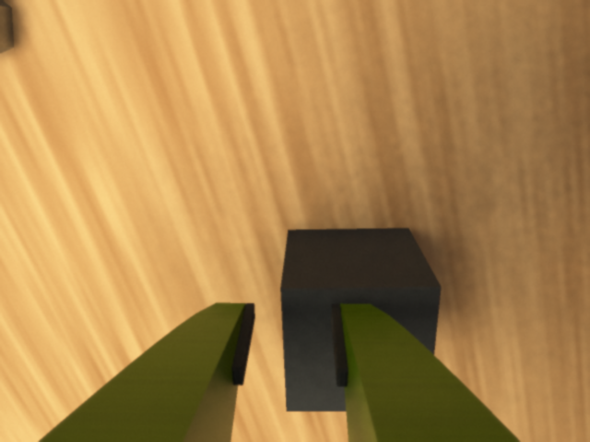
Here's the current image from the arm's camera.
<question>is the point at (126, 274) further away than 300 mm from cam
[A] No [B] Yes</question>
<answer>[A]</answer>
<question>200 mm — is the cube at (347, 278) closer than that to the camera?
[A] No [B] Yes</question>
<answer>[B]</answer>
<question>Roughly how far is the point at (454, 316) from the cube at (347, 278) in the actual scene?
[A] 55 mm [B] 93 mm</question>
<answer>[A]</answer>
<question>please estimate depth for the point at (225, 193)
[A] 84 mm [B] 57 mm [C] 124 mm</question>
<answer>[C]</answer>
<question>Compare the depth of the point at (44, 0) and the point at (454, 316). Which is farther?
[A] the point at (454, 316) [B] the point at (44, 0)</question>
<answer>[A]</answer>
